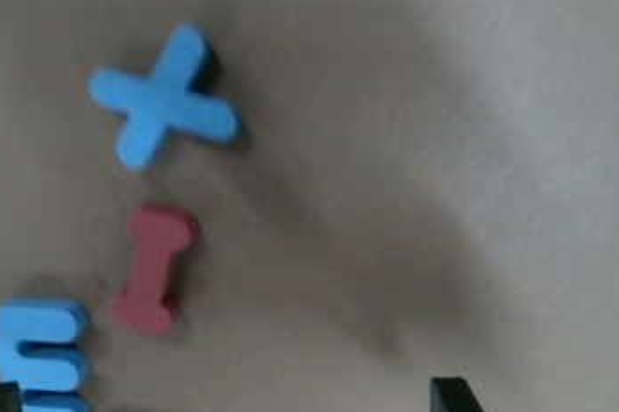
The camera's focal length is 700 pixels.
**Question:** As the gripper's camera sees it, which way, up or down, to aim at the blue cross-shaped letter?
**Answer:** up

**Question:** If the gripper were to line up with the blue cross-shaped letter, would it shift left or right?
**Answer:** left

